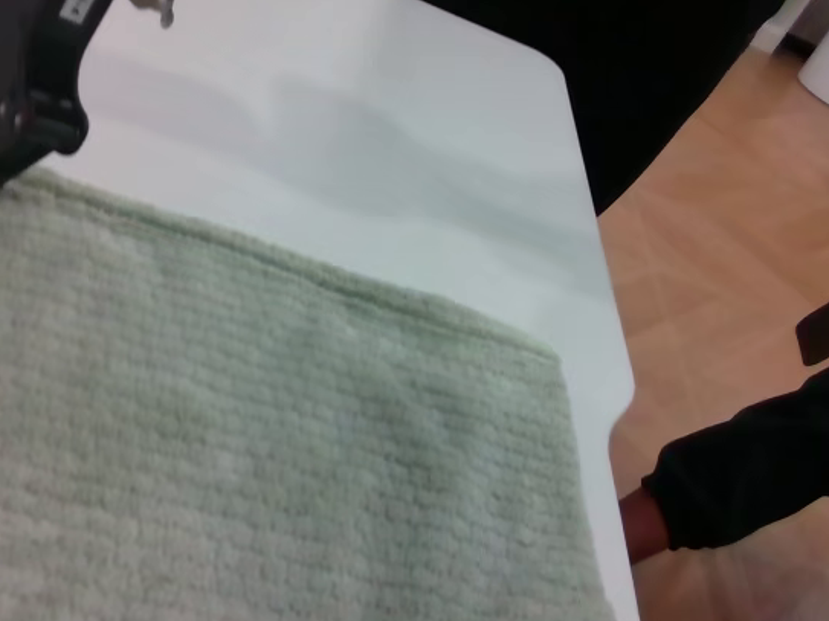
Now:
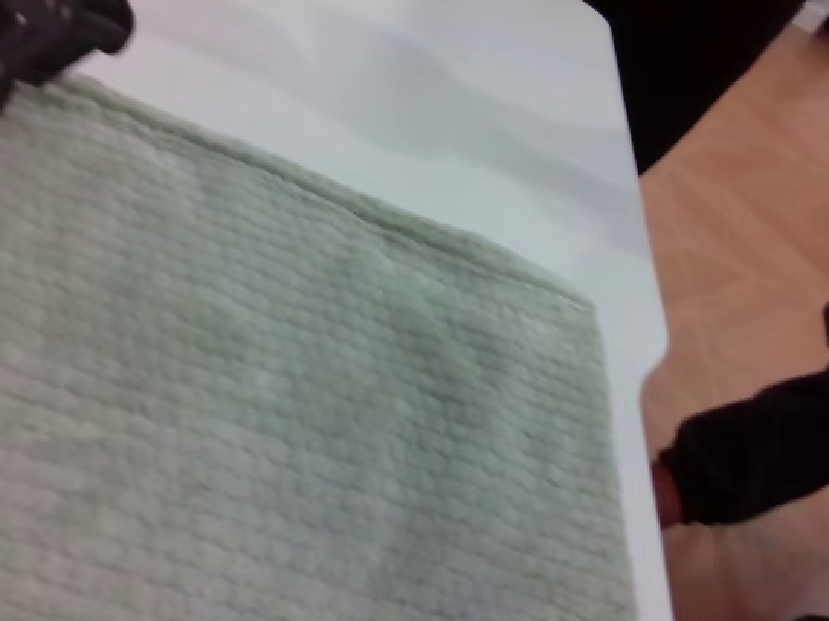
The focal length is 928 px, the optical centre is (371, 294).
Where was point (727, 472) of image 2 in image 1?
[714, 497]
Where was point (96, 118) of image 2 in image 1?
[52, 208]
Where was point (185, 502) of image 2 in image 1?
[149, 597]
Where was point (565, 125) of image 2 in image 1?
[522, 174]
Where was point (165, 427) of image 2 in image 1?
[126, 520]
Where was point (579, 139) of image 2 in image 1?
[536, 187]
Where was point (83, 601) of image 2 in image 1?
out of view
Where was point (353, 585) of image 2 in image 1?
out of view
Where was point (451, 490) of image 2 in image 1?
[419, 561]
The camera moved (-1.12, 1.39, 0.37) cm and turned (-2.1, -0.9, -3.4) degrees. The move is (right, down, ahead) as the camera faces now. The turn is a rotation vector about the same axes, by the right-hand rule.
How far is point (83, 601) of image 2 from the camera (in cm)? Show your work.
Match in image 1: out of view, so can't triangulate
Estimated depth ≈ 25.7 cm
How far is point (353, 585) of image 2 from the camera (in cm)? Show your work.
Match in image 1: out of view, so can't triangulate
Estimated depth ≈ 29.4 cm
